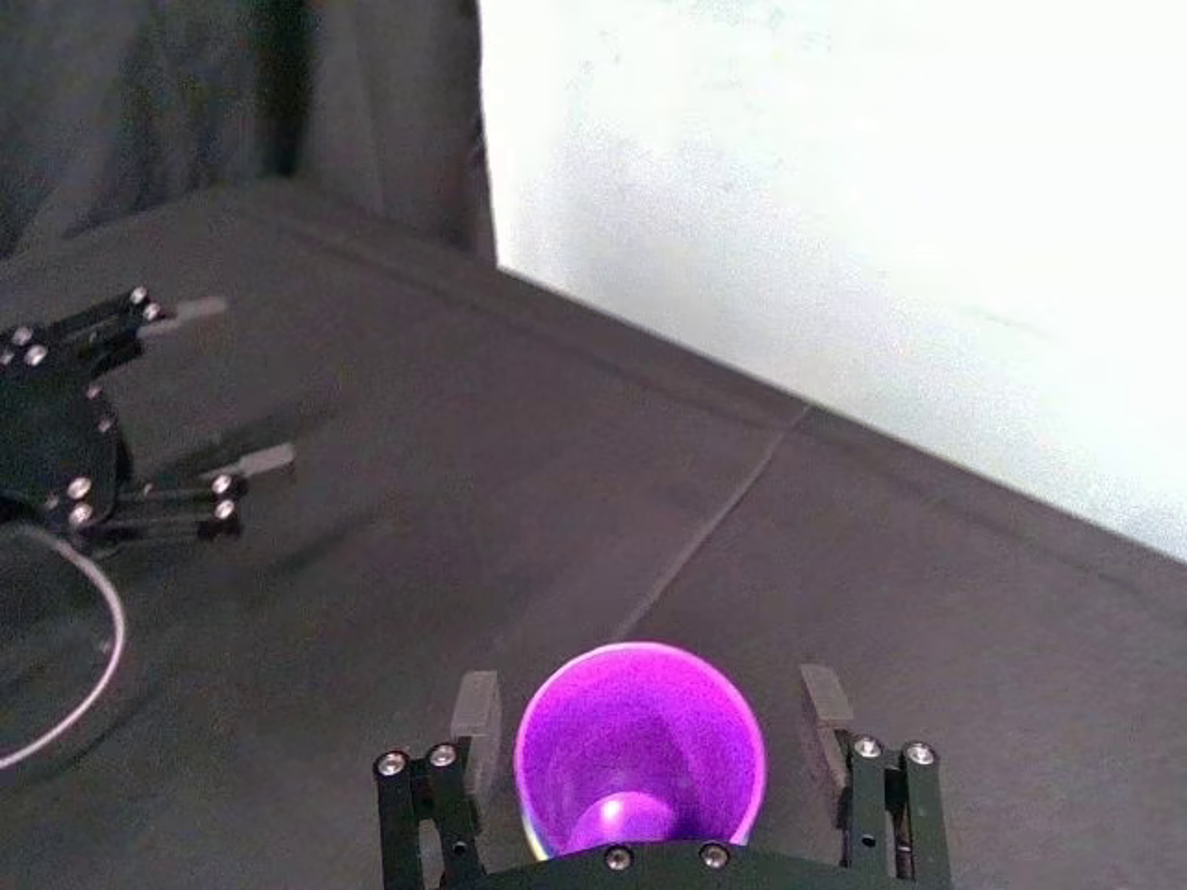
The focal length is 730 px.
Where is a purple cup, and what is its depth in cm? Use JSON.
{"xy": [640, 742], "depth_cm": 24.5}
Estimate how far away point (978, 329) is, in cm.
62.4
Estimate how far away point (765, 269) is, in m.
0.729
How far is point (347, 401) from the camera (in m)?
0.453
